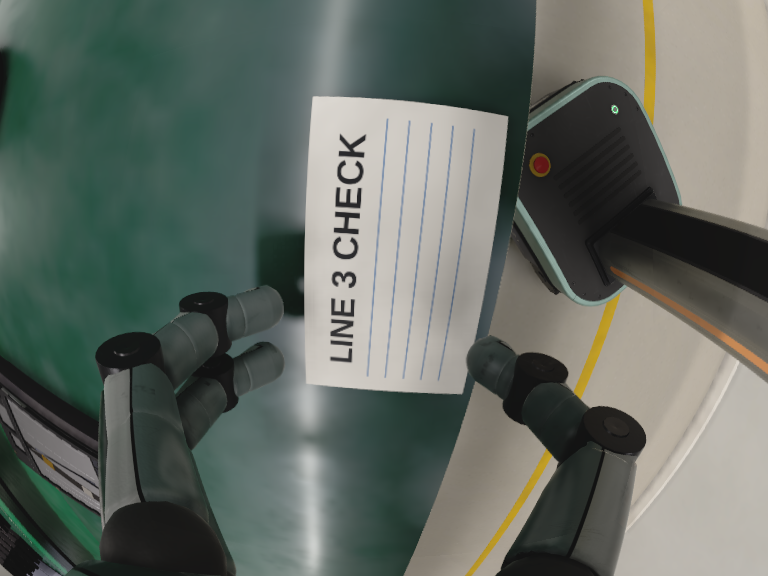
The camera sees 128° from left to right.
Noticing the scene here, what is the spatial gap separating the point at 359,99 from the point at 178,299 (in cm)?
12.3

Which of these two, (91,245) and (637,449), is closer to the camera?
(637,449)

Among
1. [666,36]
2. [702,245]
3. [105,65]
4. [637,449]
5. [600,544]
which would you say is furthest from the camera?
[666,36]

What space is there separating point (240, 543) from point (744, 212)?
1.81m

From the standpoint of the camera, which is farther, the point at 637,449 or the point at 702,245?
the point at 702,245

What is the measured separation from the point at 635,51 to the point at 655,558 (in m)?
2.43

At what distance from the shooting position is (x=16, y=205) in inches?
4.97

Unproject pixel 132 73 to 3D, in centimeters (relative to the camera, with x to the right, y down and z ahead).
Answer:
(-11.9, -10.1, 10.9)

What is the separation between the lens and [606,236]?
24.27 inches

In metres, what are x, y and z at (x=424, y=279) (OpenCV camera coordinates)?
(0.017, -0.003, 0.140)

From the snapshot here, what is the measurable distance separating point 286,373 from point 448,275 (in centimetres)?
9.0

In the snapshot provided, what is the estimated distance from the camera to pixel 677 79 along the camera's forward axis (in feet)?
2.28

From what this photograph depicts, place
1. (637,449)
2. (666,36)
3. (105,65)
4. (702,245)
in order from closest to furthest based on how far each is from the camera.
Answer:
1. (637,449)
2. (105,65)
3. (702,245)
4. (666,36)

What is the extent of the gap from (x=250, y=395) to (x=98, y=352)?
113mm

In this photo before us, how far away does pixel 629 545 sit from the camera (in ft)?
4.30

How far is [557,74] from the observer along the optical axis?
2.418ft

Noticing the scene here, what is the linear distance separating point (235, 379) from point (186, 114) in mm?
112

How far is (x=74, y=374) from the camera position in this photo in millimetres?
167

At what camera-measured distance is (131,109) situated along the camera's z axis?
11.5cm

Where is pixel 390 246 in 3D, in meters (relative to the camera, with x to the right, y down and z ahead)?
(0.003, -0.016, 0.135)

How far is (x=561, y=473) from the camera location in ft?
0.20

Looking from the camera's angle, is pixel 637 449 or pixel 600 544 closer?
pixel 600 544

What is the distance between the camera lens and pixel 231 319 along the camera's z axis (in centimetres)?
9.9
